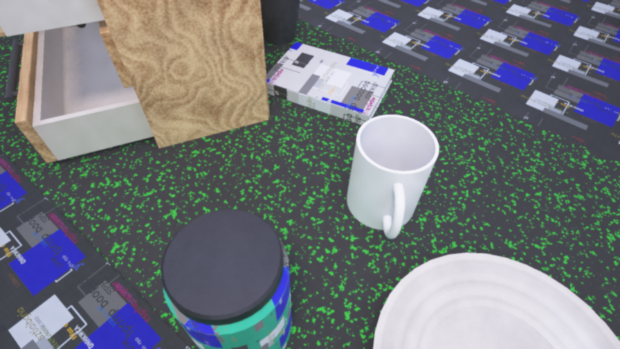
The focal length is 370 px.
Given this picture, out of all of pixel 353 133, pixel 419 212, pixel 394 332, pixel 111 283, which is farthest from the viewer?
pixel 111 283

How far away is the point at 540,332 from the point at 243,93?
0.43m

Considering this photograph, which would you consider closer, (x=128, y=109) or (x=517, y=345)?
(x=517, y=345)

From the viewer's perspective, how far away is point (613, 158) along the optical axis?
60.26 inches

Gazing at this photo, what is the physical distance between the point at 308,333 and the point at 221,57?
326 mm

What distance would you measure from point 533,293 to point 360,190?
20.3 cm

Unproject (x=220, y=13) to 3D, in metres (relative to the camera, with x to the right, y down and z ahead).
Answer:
(-0.099, -0.177, 0.411)

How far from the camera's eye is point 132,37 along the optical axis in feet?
1.29

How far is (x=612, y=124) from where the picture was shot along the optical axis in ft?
5.45

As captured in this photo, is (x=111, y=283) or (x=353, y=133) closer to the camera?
(x=353, y=133)

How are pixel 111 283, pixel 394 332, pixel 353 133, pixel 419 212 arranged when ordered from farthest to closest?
pixel 111 283 > pixel 353 133 > pixel 419 212 > pixel 394 332

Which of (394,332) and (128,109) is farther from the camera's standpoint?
(128,109)

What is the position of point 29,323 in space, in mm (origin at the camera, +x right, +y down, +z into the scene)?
(-803, 427, 1070)

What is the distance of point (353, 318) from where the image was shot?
374 millimetres

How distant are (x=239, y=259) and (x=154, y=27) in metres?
0.28

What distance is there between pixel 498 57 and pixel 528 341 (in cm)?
196.0

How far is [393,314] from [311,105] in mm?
328

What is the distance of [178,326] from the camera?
0.37m

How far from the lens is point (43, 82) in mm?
497

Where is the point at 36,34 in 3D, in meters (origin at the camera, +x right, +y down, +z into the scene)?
(-0.404, -0.206, 0.551)

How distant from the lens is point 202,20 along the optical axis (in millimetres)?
409

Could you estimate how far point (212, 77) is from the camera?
0.47m

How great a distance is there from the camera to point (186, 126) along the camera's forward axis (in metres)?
0.51
